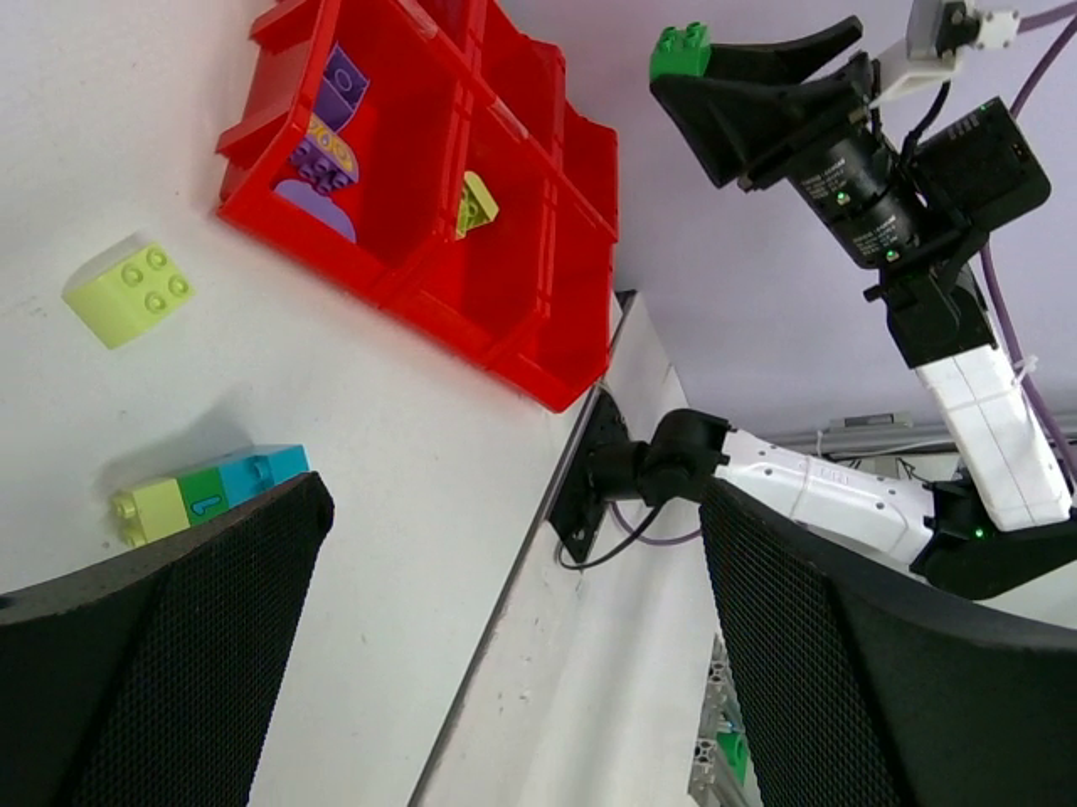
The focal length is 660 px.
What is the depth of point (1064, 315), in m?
0.73
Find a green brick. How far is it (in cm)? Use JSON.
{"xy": [204, 488], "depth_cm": 31.7}
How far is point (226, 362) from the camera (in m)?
0.38
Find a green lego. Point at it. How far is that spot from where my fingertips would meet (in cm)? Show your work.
Where the fingertips would meet: pixel (510, 486), depth ~ 14.9 cm
Green lego: pixel (682, 51), depth ~ 43.0 cm
Forward = object depth - fingertip depth = 43.0 - 14.9 = 28.1 cm
Right of the fingertips ~ 10.2 cm
Down from the fingertips ~ -25.2 cm
Distance = sqrt(forward**2 + right**2 + down**2) = sqrt(28.1**2 + 10.2**2 + (-25.2)**2) = 39.1 cm
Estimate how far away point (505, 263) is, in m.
0.55
